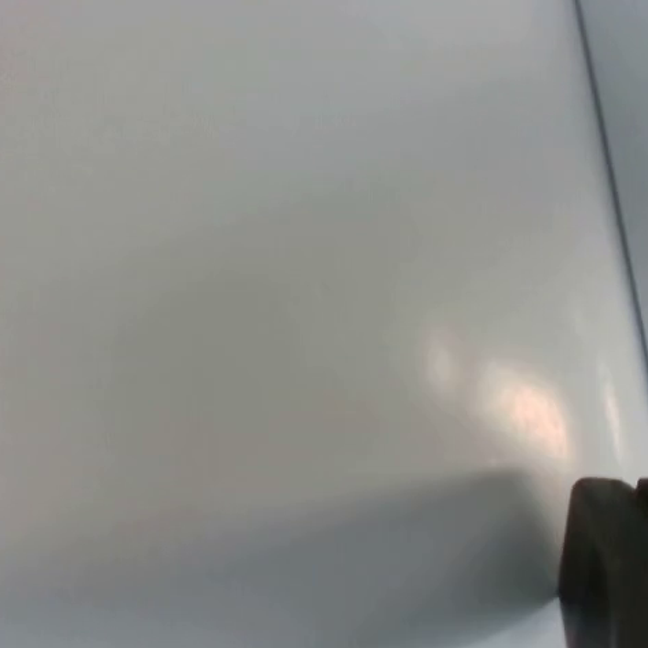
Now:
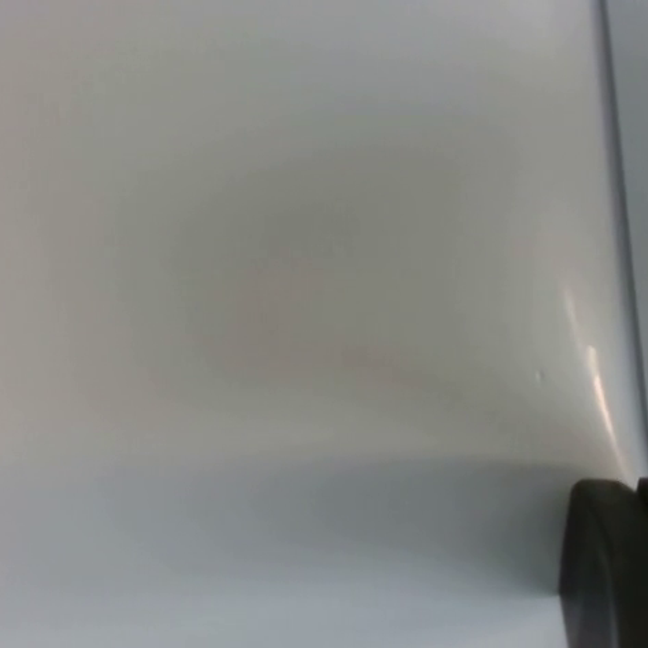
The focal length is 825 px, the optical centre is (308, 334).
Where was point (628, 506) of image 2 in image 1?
on the gripper
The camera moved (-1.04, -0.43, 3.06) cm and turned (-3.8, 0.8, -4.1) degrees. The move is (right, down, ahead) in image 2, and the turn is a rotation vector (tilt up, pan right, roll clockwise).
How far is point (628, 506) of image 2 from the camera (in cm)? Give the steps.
Match in image 1: it moves with the camera, so can't triangulate
Depth by eye ~ 10.1 cm
